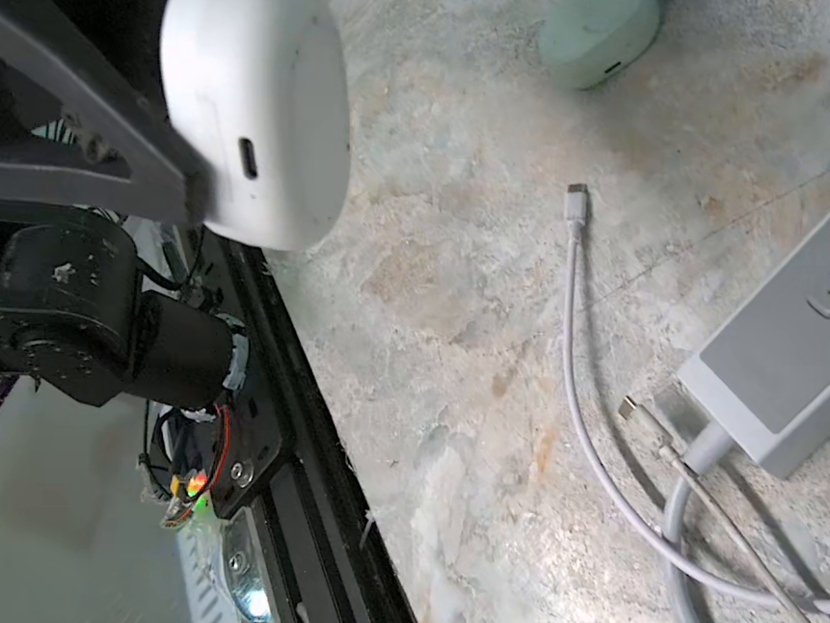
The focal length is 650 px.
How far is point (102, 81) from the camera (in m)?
0.134
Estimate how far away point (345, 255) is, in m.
0.417
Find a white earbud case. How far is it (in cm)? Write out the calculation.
Pixel: (265, 102)
Edge pixels: (169, 112), (347, 94)
Span in pixels = sqrt((347 - 169)^2 + (112 - 94)^2) = 179 px
Real span: about 3.8 cm
Distance = focal length * real span / span in pixels = 650 * 3.8 / 179 = 13.8 cm
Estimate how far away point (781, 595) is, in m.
0.216
